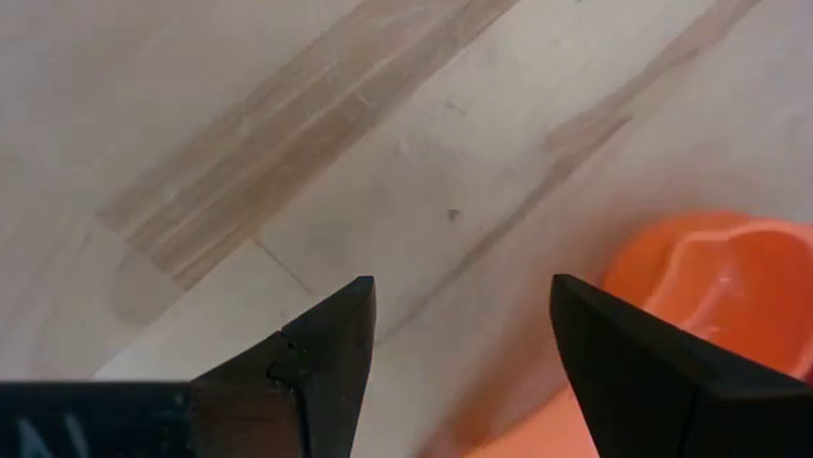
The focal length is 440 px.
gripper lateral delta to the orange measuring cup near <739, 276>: right: 8.4 cm
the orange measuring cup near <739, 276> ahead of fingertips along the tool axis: 1.9 cm
